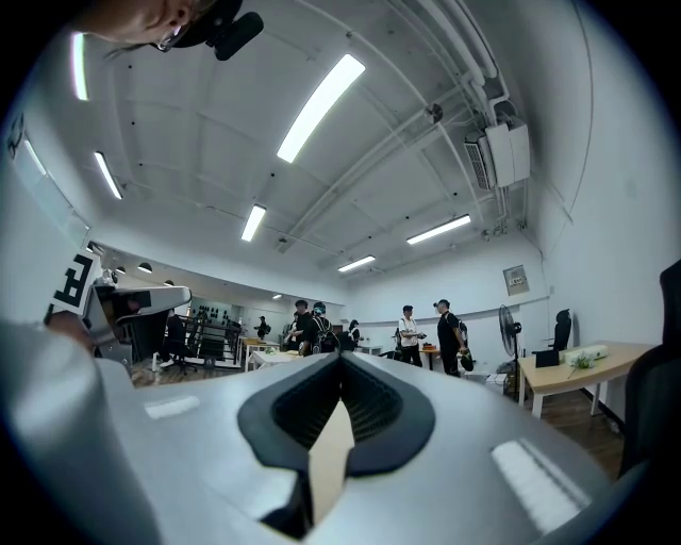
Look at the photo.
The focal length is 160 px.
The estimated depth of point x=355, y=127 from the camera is 1.76 m.
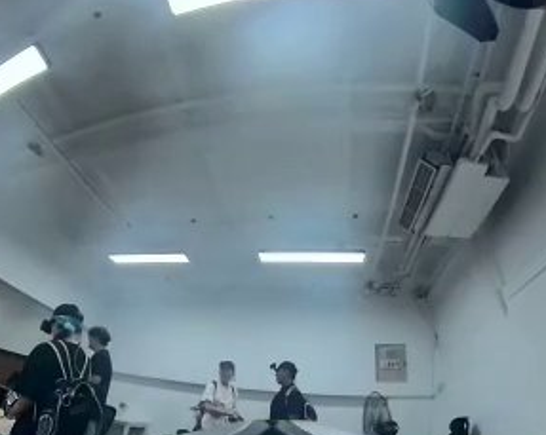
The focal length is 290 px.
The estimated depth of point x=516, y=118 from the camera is 1.72 m.
